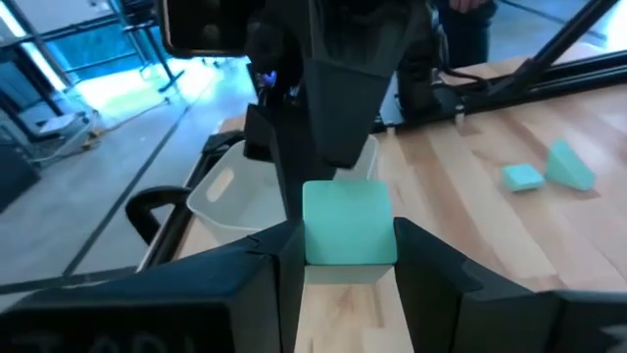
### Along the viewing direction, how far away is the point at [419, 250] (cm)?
8.0 cm

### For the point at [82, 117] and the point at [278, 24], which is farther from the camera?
the point at [82, 117]

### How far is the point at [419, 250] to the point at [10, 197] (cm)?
358.2 cm

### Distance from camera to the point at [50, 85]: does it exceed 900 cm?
no

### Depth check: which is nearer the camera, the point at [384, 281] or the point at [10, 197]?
the point at [384, 281]

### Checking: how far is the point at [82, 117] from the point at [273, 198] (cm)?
404.4 cm

